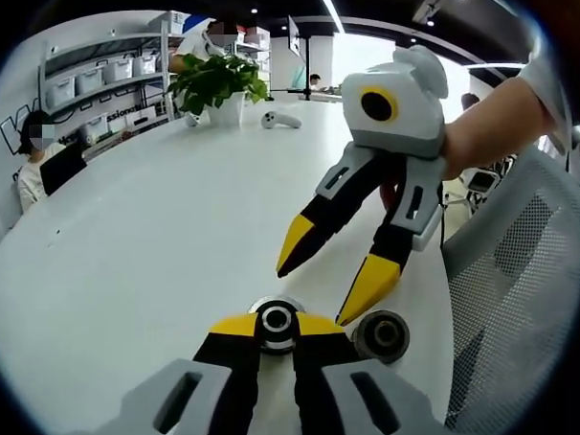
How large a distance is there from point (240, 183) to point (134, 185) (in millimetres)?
235

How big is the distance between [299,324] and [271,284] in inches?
2.94

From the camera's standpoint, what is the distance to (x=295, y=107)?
1090mm

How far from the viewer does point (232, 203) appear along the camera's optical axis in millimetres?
261

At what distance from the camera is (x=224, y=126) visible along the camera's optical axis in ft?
2.16

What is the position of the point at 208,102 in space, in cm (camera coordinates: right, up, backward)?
(-27.7, 39.8, -57.5)

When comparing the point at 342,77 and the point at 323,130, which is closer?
the point at 323,130

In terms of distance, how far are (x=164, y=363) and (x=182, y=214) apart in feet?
0.62

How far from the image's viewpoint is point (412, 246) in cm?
10.7

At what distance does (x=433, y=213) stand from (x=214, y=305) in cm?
17.2

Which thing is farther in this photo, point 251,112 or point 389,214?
point 251,112

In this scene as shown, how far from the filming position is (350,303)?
0.351 feet

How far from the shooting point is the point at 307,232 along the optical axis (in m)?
0.15

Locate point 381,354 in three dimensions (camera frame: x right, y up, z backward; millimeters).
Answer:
(60, -88, -99)

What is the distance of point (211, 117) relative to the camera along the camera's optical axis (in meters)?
0.65

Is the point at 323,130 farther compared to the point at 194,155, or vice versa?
the point at 323,130

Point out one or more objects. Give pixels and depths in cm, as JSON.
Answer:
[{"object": "metal wheel", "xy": [276, 319], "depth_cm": 12.2}]

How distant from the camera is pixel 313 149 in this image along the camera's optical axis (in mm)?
438
